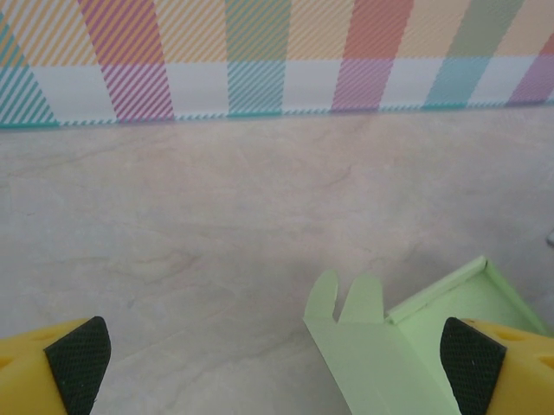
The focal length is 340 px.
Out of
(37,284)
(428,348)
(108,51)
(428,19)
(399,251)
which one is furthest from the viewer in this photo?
(428,19)

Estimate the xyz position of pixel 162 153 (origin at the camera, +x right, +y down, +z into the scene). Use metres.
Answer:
(-0.153, -0.077, 0.472)

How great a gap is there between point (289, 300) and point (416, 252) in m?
0.16

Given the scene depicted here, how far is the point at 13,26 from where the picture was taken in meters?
0.41

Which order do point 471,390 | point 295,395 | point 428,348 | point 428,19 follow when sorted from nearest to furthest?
point 471,390 → point 295,395 → point 428,348 → point 428,19

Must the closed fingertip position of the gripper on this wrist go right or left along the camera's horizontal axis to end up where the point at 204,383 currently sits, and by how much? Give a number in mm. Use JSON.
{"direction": "left", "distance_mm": 59}

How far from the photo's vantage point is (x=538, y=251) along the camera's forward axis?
1.337 ft

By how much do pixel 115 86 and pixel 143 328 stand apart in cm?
35.2

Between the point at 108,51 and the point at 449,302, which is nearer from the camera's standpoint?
the point at 449,302

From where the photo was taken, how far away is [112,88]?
1.607 ft

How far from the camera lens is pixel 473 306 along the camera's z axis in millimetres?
319

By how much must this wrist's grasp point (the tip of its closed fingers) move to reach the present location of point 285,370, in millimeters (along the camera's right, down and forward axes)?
(11, 110, 211)

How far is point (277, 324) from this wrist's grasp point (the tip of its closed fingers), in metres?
0.25

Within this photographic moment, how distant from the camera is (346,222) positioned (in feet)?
1.37

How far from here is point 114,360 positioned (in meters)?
0.30

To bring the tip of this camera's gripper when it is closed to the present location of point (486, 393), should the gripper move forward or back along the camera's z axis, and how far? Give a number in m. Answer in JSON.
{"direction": "back", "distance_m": 0.018}

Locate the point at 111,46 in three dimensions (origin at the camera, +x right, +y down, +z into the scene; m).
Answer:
(-0.213, -0.216, 0.446)

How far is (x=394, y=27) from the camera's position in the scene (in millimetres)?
492

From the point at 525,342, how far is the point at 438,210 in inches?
15.79

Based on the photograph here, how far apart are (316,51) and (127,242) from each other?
0.37 m

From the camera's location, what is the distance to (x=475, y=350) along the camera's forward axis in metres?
0.08

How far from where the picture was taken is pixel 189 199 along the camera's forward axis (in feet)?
1.39

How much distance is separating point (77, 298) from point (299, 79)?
424 millimetres

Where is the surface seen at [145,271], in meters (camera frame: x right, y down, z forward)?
(-0.133, 0.067, 0.356)

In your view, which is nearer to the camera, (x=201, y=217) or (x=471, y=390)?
(x=471, y=390)

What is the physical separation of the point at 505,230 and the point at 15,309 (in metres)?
0.56

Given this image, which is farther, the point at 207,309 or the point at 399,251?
the point at 399,251
